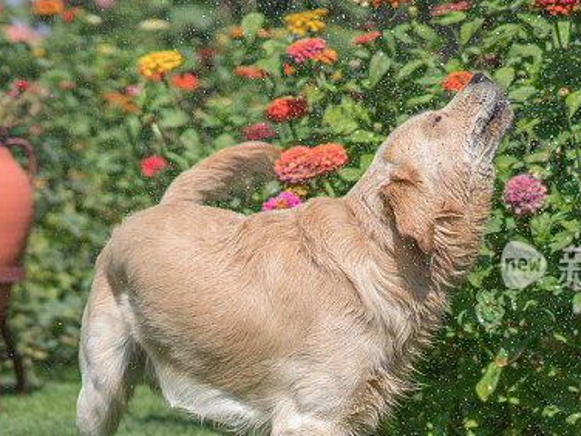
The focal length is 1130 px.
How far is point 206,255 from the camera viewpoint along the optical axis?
11.7 ft

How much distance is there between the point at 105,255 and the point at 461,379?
4.98ft

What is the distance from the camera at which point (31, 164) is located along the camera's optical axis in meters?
6.51

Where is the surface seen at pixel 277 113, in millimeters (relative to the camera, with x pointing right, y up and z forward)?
(-53, 408, 4466)

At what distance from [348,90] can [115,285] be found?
54.6 inches

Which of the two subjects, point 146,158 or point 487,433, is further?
point 146,158

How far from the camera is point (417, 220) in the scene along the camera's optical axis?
127 inches

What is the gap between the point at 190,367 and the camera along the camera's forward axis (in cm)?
355

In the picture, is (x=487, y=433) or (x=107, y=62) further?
(x=107, y=62)

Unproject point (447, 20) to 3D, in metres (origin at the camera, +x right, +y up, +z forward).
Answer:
(0.60, 0.76, 4.44)

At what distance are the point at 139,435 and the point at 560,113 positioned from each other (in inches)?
112

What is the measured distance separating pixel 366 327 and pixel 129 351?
0.88 metres

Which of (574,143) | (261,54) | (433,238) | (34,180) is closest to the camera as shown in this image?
(433,238)

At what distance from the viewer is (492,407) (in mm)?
4515

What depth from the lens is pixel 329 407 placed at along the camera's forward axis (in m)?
3.31

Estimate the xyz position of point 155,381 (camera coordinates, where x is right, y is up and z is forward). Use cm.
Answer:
(-45, -55, 376)

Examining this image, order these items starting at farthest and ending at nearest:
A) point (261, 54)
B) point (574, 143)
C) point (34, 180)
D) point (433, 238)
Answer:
point (34, 180)
point (261, 54)
point (574, 143)
point (433, 238)

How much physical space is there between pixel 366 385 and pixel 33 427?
3021mm

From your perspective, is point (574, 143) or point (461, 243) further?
point (574, 143)

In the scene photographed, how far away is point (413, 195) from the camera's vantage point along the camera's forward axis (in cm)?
324

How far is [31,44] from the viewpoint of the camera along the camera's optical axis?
778cm

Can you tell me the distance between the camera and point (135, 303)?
12.0 feet

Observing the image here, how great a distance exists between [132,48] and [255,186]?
268 cm
